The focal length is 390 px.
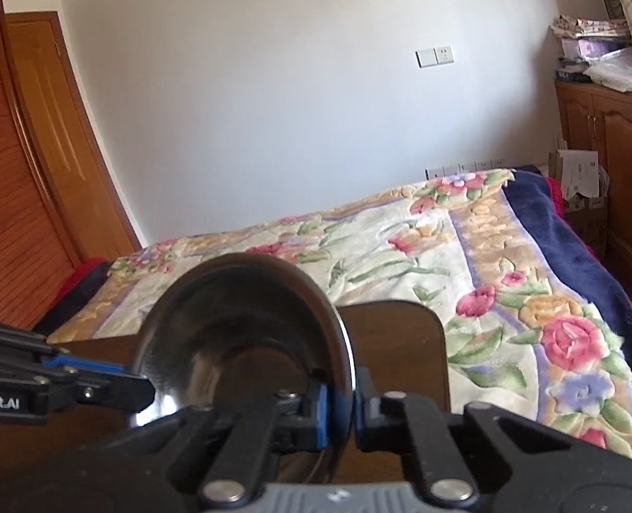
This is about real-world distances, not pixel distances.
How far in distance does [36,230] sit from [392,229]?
1.16 metres

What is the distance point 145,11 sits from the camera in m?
1.68

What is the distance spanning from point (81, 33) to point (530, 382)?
2.69m

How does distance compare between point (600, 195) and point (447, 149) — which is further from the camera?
point (447, 149)

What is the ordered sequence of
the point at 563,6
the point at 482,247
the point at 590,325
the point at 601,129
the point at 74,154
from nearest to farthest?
1. the point at 590,325
2. the point at 482,247
3. the point at 601,129
4. the point at 563,6
5. the point at 74,154

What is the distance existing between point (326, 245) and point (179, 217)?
4.819ft

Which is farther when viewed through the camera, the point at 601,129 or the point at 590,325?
the point at 601,129

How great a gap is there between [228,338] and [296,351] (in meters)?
0.04

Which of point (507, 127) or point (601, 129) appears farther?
point (507, 127)

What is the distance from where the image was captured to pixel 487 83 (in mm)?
1599

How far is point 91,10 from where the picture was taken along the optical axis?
5.553ft

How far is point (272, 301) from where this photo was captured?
6.56 inches

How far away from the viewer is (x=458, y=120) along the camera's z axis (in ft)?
5.63

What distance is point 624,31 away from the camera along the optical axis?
1032 millimetres

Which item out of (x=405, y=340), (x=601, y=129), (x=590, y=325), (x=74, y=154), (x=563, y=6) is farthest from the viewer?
(x=74, y=154)

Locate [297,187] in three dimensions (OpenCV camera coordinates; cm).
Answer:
(-9.9, -36.6, 202.7)

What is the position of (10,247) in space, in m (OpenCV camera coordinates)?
(-0.988, -0.054, 0.963)

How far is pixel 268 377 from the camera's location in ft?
0.58

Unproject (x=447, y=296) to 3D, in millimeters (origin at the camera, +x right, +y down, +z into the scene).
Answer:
(243, 72, 688)

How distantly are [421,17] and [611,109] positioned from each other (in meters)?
0.94

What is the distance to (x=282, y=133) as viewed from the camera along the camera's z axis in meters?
1.91

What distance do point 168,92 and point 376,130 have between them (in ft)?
3.74

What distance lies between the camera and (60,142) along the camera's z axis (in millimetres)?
1791
